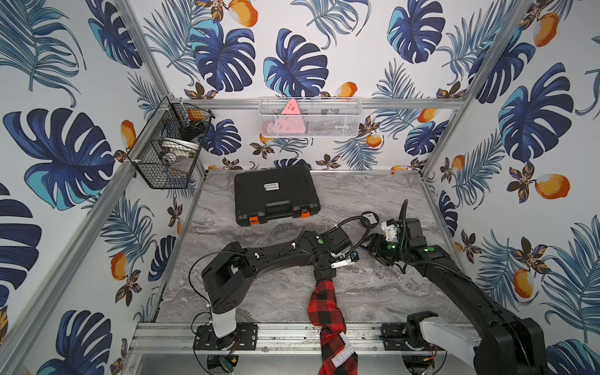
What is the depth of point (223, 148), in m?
1.176
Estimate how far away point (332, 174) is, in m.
1.268
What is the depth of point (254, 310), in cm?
81.8
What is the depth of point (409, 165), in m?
1.272
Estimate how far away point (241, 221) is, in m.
0.993
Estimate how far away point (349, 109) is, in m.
0.953
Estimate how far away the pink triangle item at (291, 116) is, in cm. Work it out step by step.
Actual size ≈ 13.1 cm
Opposite edges: (291, 99), (291, 133)
Size in the image = 133 - 99 = 34 px
Focal length ≈ 230 px
Depth = focal length × actual size / size in the image = 230 × 13.1 / 34 = 88.6 cm
